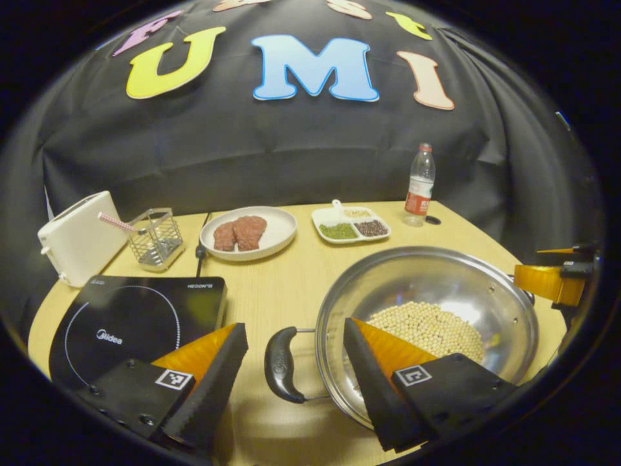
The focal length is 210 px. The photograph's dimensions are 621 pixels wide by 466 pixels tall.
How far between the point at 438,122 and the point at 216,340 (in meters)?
0.830

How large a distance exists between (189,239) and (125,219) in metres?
0.352

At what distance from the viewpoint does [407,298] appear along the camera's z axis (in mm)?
248

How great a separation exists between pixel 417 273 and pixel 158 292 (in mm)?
355

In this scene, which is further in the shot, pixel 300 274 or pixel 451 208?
pixel 451 208

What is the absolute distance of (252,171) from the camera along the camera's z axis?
51.8cm

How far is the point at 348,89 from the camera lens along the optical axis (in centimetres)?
44.6

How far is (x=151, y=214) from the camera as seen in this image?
1.697ft

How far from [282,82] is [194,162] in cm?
35.2

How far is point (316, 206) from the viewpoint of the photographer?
1.906 feet

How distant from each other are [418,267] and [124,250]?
650mm

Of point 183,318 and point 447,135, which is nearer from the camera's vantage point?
point 183,318

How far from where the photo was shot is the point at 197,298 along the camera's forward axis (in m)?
0.216

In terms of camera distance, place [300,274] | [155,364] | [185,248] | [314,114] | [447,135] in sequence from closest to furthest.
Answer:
[155,364]
[300,274]
[185,248]
[314,114]
[447,135]

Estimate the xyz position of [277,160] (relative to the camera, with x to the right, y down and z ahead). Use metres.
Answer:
(-0.085, -0.219, 0.515)

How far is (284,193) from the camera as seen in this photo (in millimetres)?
565

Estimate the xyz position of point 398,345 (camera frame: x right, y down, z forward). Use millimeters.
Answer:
(57, 77, 102)

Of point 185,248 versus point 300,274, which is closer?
point 300,274

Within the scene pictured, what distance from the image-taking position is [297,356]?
206 mm

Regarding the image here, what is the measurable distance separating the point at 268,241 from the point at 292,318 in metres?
0.206

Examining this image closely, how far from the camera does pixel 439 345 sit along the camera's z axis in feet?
0.582

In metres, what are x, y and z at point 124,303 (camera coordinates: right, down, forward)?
(-0.251, 0.110, 0.180)

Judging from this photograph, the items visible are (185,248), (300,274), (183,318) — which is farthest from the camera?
(185,248)
